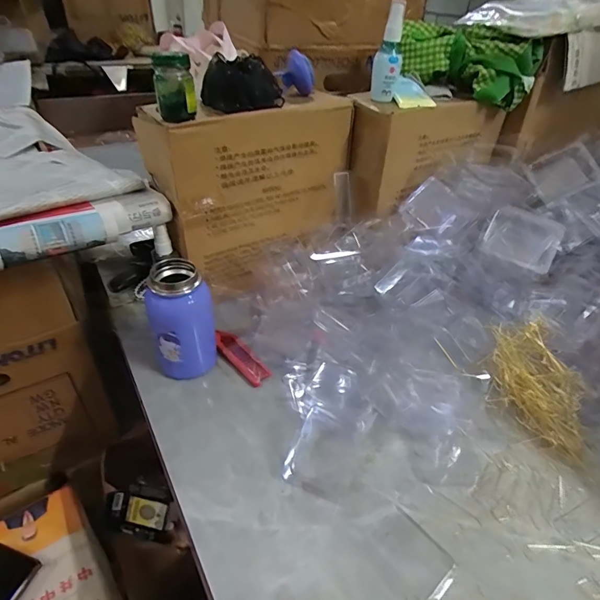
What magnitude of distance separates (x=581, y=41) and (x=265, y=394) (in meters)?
0.71

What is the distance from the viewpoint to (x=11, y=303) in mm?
525

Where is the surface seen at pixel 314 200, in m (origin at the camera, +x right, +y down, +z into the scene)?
(0.023, -0.161, 0.651)

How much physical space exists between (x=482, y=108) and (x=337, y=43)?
312mm

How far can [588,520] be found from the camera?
39.9 centimetres

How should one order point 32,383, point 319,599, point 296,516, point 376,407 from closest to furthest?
point 319,599 → point 296,516 → point 376,407 → point 32,383

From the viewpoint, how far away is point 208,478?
414mm

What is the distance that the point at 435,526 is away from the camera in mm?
389

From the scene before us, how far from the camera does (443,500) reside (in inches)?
16.08

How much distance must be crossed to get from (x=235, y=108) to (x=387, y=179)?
0.24m

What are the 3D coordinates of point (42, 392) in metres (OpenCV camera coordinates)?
(-0.408, 0.146, 0.639)

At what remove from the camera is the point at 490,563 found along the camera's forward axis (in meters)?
0.36

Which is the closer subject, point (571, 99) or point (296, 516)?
point (296, 516)

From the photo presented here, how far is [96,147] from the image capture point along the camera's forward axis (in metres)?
1.32

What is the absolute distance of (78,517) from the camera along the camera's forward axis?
64.1 cm

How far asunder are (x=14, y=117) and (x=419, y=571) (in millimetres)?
1083

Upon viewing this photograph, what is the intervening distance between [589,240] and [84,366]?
0.80 m

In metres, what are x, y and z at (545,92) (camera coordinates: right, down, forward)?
(0.402, -0.340, 0.662)

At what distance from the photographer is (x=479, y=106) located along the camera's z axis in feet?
2.13

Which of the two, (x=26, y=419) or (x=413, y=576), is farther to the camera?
(x=26, y=419)

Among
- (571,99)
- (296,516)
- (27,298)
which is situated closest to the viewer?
(296,516)

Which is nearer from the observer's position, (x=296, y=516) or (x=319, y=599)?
(x=319, y=599)

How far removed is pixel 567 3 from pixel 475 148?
8.45 inches
